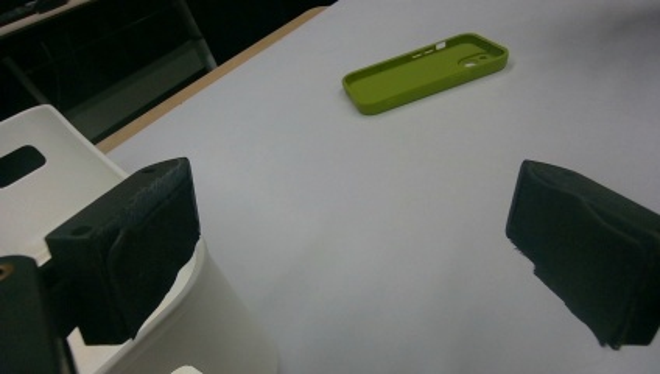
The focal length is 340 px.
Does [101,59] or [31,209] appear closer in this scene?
[31,209]

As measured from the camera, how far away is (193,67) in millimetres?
1827

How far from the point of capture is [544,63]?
1.029 feet

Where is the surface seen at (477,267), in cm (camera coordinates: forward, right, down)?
(18.4, 8.0, 4.3)

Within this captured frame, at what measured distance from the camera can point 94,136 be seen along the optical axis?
1.58 meters

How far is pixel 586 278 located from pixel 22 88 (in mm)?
1788

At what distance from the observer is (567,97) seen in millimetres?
269

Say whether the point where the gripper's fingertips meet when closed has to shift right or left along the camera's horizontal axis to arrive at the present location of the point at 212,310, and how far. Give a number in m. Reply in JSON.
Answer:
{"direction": "left", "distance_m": 0.051}

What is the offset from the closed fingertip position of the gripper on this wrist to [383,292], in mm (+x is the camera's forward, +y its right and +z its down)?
(75, 20, 56)

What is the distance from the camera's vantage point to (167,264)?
7.8 cm

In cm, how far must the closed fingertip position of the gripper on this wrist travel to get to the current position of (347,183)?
14.6

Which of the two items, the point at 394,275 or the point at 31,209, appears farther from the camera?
the point at 31,209

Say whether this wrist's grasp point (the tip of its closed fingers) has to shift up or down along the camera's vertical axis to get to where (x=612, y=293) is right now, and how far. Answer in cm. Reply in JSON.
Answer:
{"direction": "down", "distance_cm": 1.8}

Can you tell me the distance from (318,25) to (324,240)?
1.473 ft

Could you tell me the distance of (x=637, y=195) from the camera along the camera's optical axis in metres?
0.19

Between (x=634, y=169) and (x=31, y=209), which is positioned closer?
(x=634, y=169)

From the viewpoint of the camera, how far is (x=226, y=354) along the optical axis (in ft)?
0.42

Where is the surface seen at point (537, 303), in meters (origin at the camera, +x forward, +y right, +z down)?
(0.162, 0.101, 0.056)

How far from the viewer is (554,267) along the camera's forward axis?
7.5 centimetres

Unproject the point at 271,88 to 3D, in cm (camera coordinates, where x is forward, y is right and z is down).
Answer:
(42.0, -7.2, -12.4)

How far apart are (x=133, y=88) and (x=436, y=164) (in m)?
1.79

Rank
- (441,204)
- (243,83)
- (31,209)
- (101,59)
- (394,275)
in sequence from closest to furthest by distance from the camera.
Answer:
(394,275)
(441,204)
(31,209)
(243,83)
(101,59)

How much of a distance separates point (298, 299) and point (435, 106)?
209 millimetres

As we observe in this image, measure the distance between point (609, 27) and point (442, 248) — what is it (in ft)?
1.05

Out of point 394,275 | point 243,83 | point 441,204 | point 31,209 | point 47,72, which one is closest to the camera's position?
point 394,275

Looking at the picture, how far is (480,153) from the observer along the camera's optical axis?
247 mm

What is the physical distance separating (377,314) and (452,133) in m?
0.16
